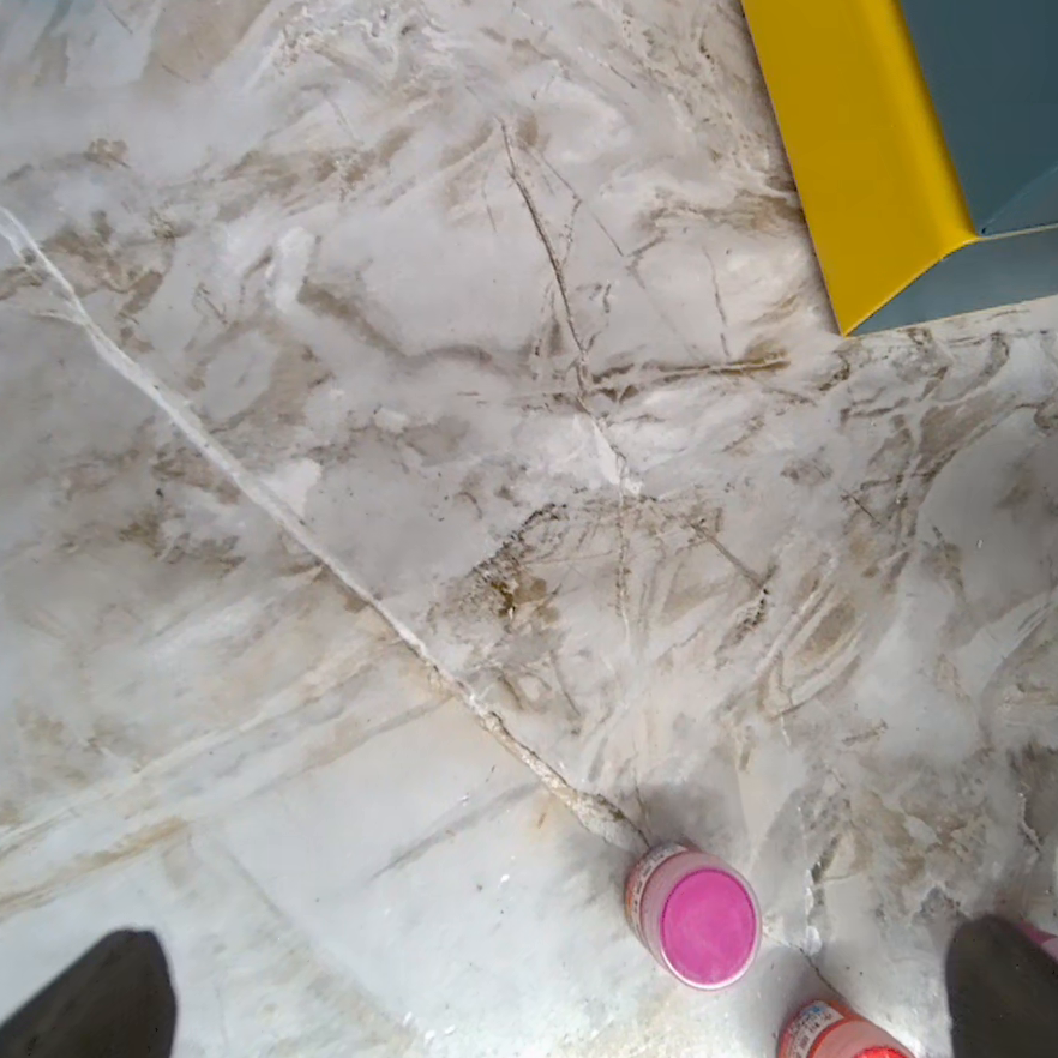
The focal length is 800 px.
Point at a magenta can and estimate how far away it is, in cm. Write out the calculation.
Location: (693, 914)
Edge pixels: (653, 955), (735, 872)
Span in the image = sqrt((735 - 653)^2 + (955 - 872)^2) = 117 px
True span: about 3.2 cm
Distance from the camera = focal length * true span / span in the image = 800 * 3.2 / 117 = 21.9 cm
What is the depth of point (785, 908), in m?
0.271
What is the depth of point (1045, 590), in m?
0.311
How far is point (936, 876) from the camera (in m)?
0.283
